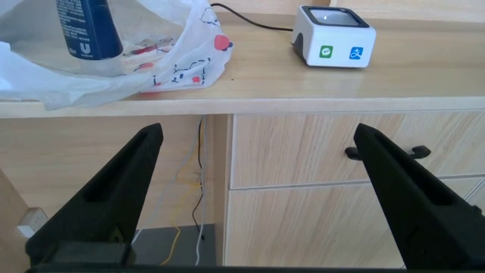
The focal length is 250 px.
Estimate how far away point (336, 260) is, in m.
0.594
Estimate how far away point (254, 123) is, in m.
0.307
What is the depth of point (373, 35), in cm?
34.4
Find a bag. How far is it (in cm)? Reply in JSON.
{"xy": [169, 65], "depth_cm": 26.4}
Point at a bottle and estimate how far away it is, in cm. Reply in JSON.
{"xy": [92, 37], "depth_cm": 27.1}
